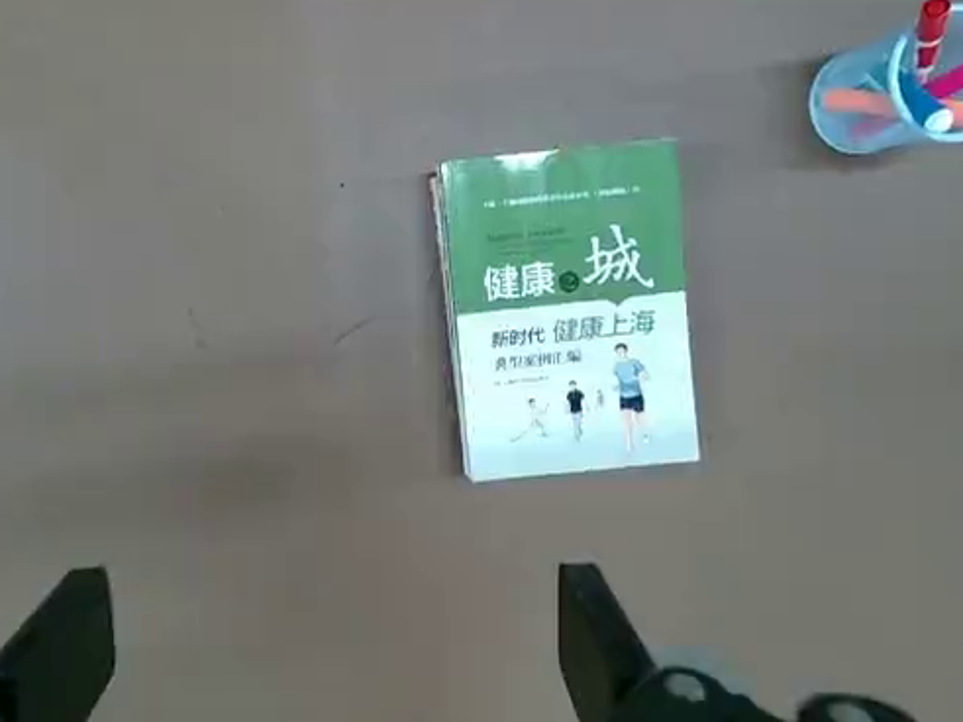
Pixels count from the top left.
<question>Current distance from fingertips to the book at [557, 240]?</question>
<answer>44 centimeters</answer>
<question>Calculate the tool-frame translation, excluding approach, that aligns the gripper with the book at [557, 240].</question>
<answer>right: 14 centimeters; up: 5 centimeters</answer>
